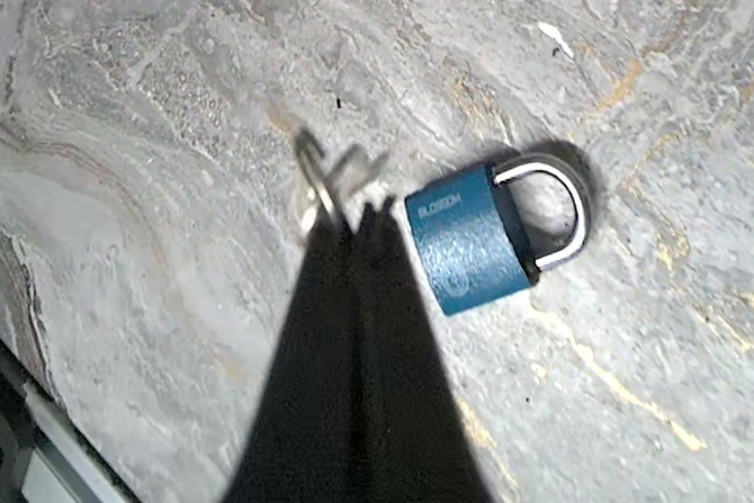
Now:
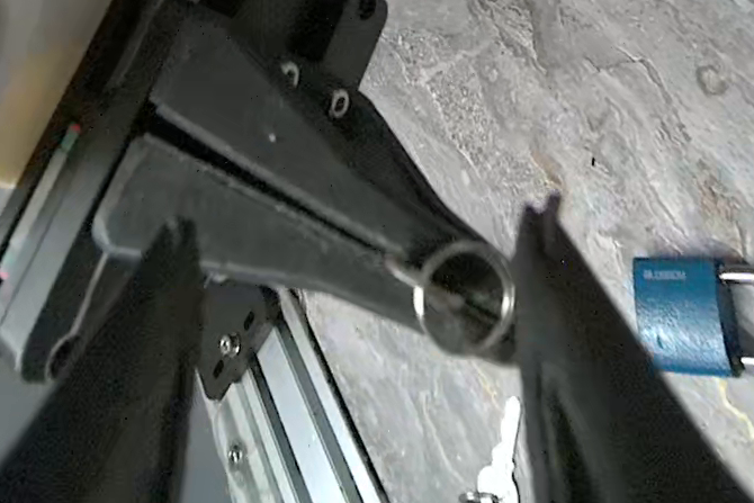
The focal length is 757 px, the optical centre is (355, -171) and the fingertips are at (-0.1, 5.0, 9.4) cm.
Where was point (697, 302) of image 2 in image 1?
[477, 219]
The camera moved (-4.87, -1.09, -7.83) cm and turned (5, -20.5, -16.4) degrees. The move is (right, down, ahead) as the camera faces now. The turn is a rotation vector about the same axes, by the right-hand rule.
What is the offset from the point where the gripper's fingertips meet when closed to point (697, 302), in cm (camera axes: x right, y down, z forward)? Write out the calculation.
Match in image 1: (477, 219)
Lens distortion: small, but non-square pixels can throw off triangulation
Depth ≈ 29.2 cm
Right of the camera ≈ 13.3 cm
Down from the camera ≈ 17.2 cm
From the fingertips = (right, down, depth) − fingertips = (13.3, 17.2, 29.2) − (-0.1, 5.0, 9.4) = (13.4, 12.2, 19.8) cm
Would closing now pinch that exact spot? no
